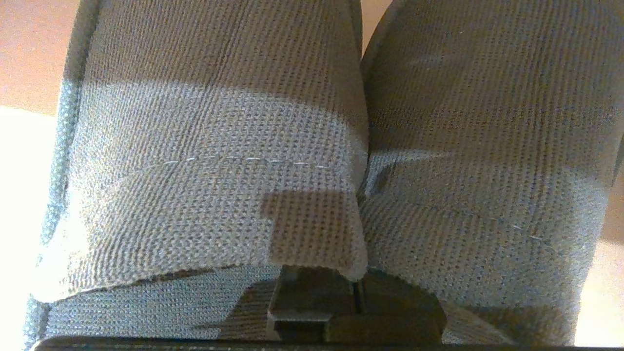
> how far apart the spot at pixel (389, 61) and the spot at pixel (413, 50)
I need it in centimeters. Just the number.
0.9
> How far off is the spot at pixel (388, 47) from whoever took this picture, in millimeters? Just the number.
126
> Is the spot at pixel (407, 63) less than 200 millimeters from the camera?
Yes
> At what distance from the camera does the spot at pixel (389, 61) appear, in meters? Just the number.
0.123
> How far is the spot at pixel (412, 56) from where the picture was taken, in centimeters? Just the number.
11.8
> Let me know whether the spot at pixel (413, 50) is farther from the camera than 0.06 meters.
Yes
